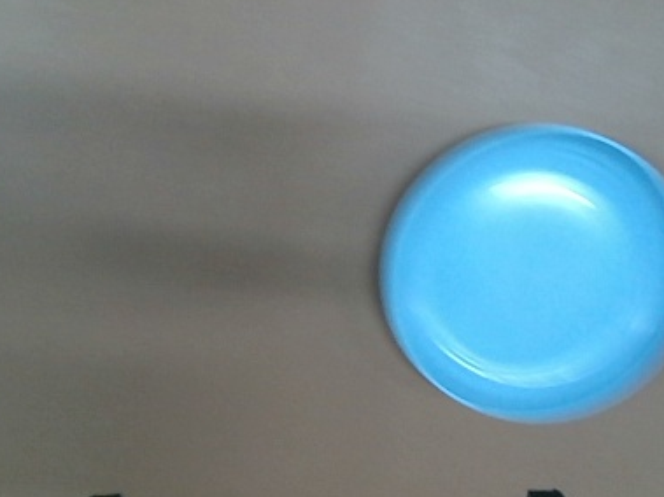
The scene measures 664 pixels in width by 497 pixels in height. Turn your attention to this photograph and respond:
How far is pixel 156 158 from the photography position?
45.5 centimetres

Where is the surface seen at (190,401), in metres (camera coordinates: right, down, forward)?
(-0.101, 0.110, 0.492)

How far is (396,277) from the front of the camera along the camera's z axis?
43.6cm

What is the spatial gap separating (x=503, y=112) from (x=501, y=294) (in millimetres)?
120

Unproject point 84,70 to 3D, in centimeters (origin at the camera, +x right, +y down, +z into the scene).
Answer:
(-15.8, -11.4, 44.6)

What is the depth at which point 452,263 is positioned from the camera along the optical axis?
448 mm

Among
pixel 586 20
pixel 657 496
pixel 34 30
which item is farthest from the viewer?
pixel 657 496

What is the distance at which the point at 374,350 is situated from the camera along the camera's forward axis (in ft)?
1.55

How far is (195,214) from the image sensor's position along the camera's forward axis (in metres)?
0.46

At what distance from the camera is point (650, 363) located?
436 millimetres

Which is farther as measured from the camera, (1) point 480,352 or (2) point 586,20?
(1) point 480,352

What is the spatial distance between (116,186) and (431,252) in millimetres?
214

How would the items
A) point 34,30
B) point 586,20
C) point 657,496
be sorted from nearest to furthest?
point 586,20 < point 34,30 < point 657,496

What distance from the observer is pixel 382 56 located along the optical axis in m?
0.43

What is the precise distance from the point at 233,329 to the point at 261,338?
0.067 ft

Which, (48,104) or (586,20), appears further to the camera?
(48,104)

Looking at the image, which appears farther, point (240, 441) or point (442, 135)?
point (240, 441)

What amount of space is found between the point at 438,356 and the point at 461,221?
92 millimetres

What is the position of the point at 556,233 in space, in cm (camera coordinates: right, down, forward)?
(14.8, -1.0, 43.9)

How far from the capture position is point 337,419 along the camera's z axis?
48.5 cm

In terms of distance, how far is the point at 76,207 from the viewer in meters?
0.47

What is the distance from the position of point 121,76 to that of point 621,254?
346mm

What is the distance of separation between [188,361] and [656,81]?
0.36 metres
